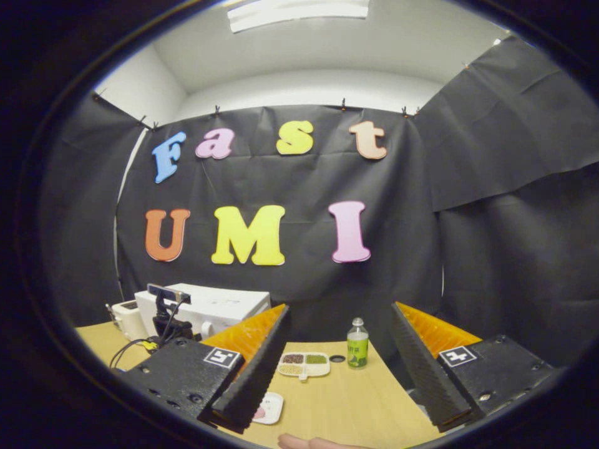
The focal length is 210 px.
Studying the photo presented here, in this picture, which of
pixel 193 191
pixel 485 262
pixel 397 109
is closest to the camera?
pixel 485 262

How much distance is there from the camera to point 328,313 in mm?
756

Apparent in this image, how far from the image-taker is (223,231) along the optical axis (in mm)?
881

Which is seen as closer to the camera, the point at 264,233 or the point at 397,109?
the point at 264,233

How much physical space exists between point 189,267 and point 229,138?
2.567ft

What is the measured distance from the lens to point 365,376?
0.39 meters

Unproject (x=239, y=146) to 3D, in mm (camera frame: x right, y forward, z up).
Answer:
(-338, 971, 472)

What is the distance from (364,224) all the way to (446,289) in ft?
1.66

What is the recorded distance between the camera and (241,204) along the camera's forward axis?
2.964 feet

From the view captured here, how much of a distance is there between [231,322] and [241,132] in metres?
1.03

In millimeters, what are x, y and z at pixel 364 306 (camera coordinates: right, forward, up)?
(266, 752, -399)

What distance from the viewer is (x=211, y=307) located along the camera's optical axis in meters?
0.48

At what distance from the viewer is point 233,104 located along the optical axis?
115.2cm

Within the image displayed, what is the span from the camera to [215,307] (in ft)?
1.58

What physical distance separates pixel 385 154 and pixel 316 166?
0.36m

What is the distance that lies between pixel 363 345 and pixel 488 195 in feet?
2.34

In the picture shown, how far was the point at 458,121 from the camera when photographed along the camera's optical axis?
1.887ft

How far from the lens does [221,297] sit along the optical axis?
1.935 feet

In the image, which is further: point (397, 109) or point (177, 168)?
point (397, 109)

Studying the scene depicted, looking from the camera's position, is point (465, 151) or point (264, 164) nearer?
point (465, 151)

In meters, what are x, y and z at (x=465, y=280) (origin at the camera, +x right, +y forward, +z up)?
(0.632, 0.550, -0.250)

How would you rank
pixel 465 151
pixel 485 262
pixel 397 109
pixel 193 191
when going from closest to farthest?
1. pixel 485 262
2. pixel 465 151
3. pixel 193 191
4. pixel 397 109

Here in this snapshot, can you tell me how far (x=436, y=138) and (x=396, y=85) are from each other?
1.20m
